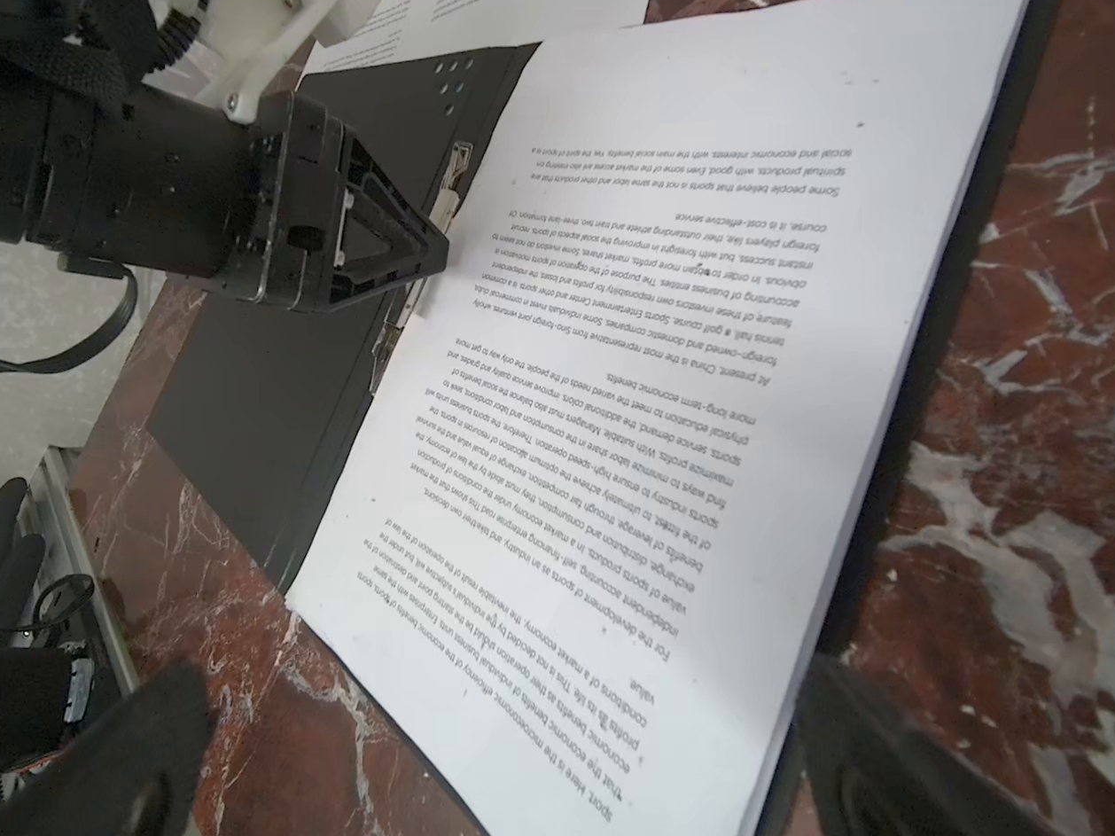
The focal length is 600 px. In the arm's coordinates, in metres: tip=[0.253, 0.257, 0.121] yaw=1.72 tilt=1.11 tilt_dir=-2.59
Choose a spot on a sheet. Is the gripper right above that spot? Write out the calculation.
Sheet: at (567, 577)
Where the gripper would land: (728, 688)
Offset right in the picture ~ -0.050 m
Offset up in the picture ~ 0.032 m
Picture right, in the arm's axes = (cos(yaw), sin(yaw)) = (cos(1.72), sin(1.72)) = (-0.149, 0.989)
Picture up, in the arm's axes = (-sin(yaw), cos(yaw)) = (-0.989, -0.149)
Move = offset right * picture right + offset up * picture up = -0.050 * (-0.149, 0.989) + 0.032 * (-0.989, -0.149) = (-0.024, -0.054) m
Goal = tip + move = (0.253, 0.257) + (-0.024, -0.054) = (0.229, 0.203) m
Distance to move = sqrt((-0.024)**2 + (-0.054)**2) = 0.059 m
Lined up (within 0.02 m)? 0.059 >= 0.02, so no
